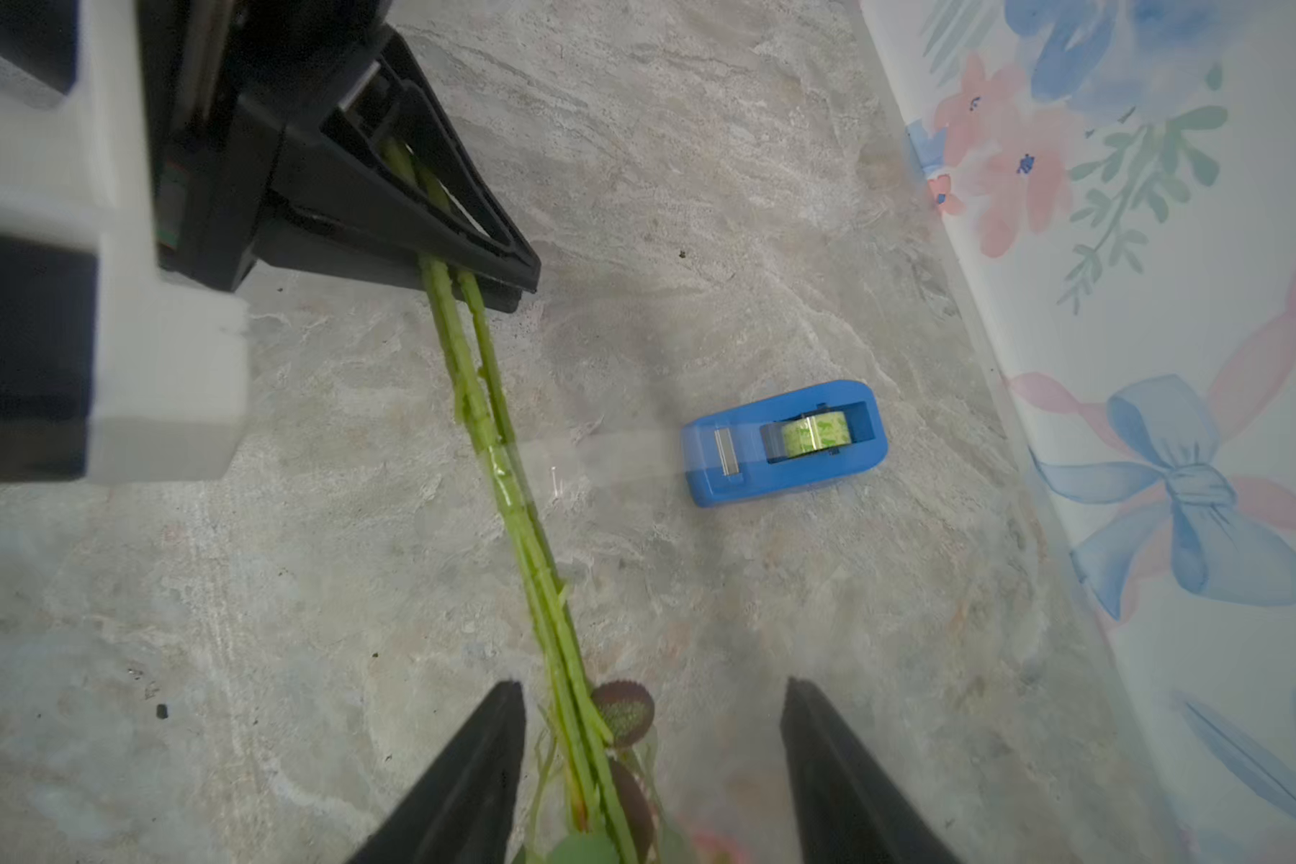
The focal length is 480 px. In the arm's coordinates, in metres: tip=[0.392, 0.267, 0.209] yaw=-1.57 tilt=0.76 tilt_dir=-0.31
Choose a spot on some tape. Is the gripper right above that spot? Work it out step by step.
Tape: at (811, 433)
Spot straight below the gripper: (568, 614)
Error right in the image ≈ 0.126 m
Error up in the image ≈ 0.094 m
Image right, in the arm's axes = (cos(yaw), sin(yaw)) = (cos(-1.57), sin(-1.57)) = (0.001, -1.000)
Image up, in the arm's axes = (-sin(yaw), cos(yaw)) = (1.000, 0.001)
Move = error right * image right + error up * image up = 0.126 * (0.001, -1.000) + 0.094 * (1.000, 0.001) = (0.094, -0.126) m
New position = tip + move = (0.392, 0.267) + (0.094, -0.126) = (0.486, 0.141) m
Length of the move = sqrt(0.094^2 + (-0.126)^2) = 0.157 m
Lined up (within 0.02 m)? 0.157 >= 0.02, so no
